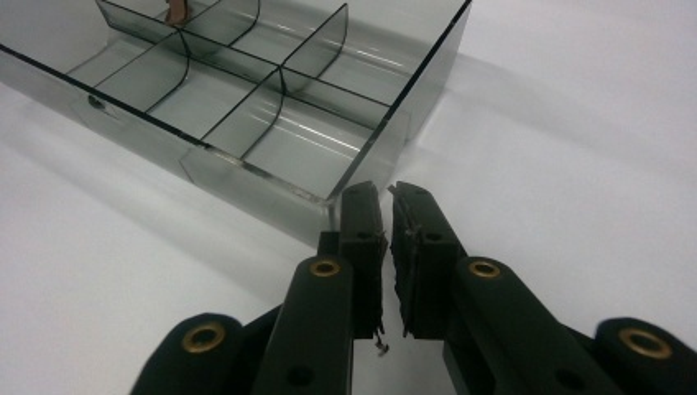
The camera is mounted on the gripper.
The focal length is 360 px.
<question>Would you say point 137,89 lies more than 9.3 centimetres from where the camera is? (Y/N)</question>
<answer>Y</answer>
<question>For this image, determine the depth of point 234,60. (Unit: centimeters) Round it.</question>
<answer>About 17 centimetres from the camera.</answer>
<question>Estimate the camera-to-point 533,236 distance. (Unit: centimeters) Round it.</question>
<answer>It's about 14 centimetres away.</answer>
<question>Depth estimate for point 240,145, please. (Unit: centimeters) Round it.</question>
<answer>The depth is 16 centimetres.</answer>
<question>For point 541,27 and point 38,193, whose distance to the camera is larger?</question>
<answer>Point 541,27, I'd say.</answer>
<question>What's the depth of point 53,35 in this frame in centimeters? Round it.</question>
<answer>That's 21 centimetres.</answer>
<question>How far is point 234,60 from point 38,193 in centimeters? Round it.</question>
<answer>Best guess: 10 centimetres.</answer>
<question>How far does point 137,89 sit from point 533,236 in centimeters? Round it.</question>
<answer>Roughly 18 centimetres in a straight line.</answer>
